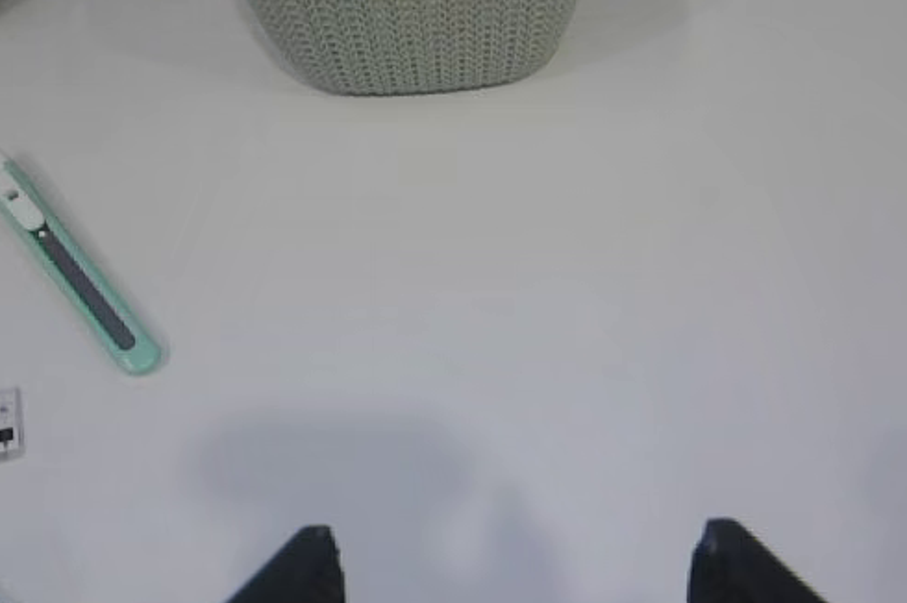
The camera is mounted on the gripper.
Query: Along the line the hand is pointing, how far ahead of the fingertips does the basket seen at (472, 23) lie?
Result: 28.4 cm.
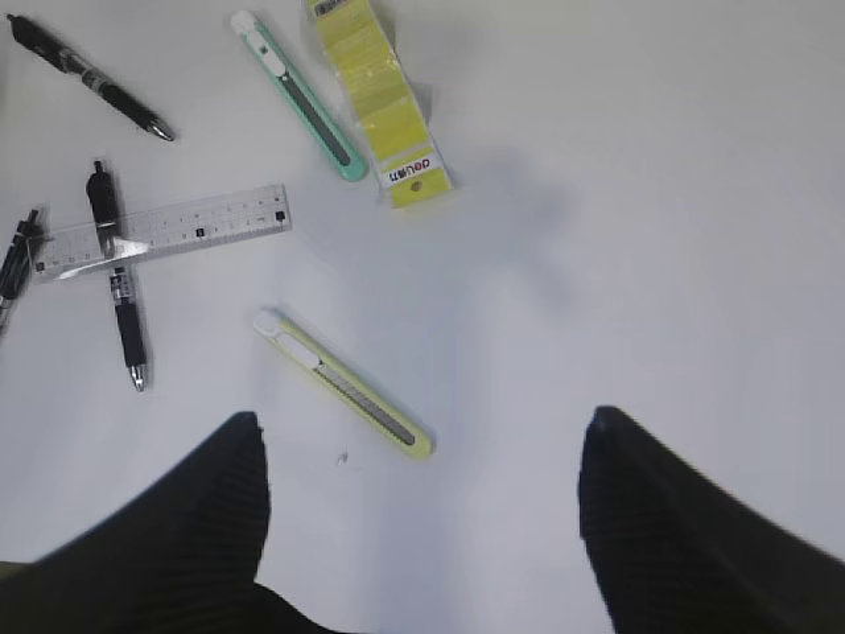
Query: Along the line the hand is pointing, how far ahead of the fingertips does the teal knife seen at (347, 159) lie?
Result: 28.8 cm.
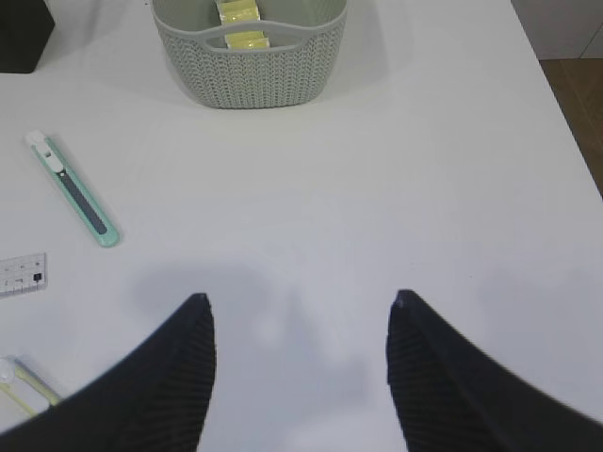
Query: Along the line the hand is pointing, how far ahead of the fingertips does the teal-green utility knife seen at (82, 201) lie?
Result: 22.7 cm.
